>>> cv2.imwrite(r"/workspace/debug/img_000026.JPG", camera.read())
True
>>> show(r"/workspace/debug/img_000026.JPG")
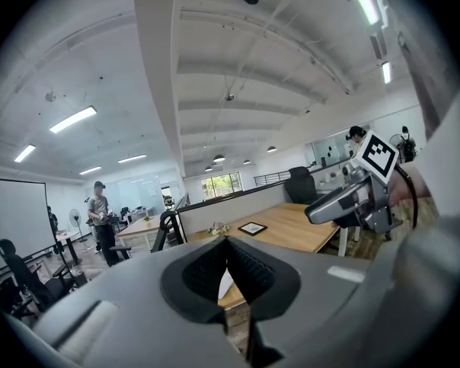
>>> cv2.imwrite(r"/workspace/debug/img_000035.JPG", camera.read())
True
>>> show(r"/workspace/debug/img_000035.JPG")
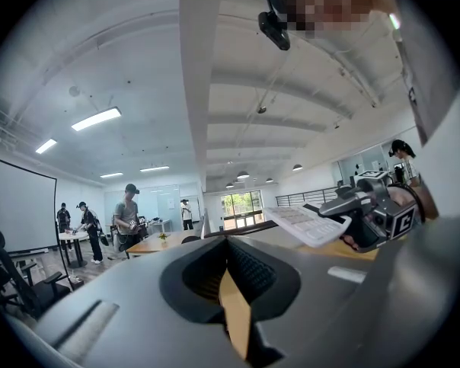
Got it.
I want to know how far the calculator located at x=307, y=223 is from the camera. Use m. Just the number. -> 0.168
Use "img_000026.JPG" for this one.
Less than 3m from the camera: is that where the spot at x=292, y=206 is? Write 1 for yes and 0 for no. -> 1
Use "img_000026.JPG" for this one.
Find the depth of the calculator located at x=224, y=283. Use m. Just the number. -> 0.381
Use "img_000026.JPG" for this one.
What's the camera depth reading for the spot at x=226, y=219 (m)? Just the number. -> 1.138
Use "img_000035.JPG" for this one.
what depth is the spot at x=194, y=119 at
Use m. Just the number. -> 1.141
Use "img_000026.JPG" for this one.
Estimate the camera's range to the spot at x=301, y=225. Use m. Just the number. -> 0.742
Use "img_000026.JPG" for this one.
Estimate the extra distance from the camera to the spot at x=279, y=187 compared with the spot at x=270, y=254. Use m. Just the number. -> 1.342
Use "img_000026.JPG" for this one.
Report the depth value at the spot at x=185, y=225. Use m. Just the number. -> 1.011
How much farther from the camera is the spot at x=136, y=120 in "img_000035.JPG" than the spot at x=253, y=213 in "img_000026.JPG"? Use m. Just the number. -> 1.115
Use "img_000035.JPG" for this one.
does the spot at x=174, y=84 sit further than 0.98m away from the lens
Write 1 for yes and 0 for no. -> 1
